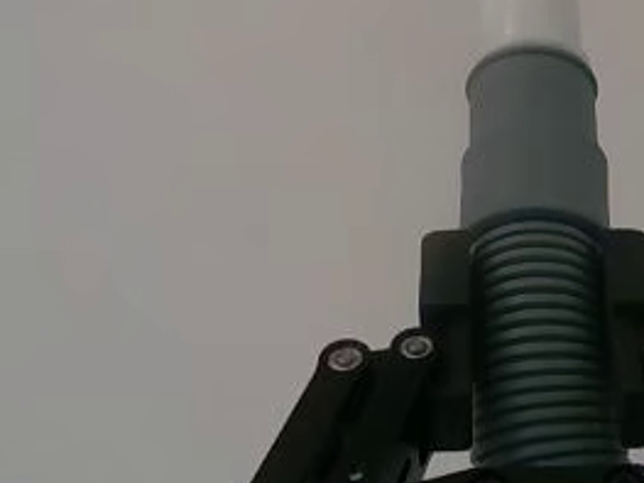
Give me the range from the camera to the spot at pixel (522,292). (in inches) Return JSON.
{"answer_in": 5.9}
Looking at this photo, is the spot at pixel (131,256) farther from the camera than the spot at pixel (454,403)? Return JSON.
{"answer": true}
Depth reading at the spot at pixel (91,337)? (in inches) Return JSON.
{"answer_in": 19.3}
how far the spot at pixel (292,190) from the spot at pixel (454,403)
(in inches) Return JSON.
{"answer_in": 14.4}
